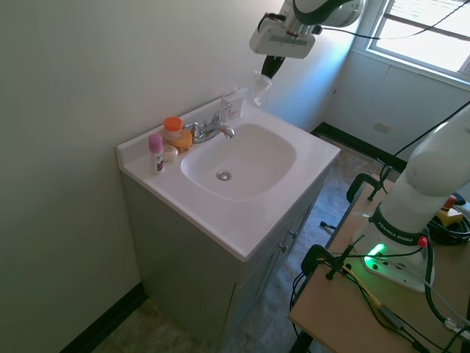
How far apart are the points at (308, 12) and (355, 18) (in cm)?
14.6
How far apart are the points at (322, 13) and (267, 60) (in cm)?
26.2
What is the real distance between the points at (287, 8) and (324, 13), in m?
0.166
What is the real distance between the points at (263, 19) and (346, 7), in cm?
19.5
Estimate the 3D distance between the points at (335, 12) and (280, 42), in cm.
19.5
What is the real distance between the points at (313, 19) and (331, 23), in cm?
6.2
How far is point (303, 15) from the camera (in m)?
0.609
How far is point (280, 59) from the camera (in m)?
0.835
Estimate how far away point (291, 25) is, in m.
0.731
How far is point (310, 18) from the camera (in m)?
0.606
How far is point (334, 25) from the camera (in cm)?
66.4
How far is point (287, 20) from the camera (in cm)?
72.9
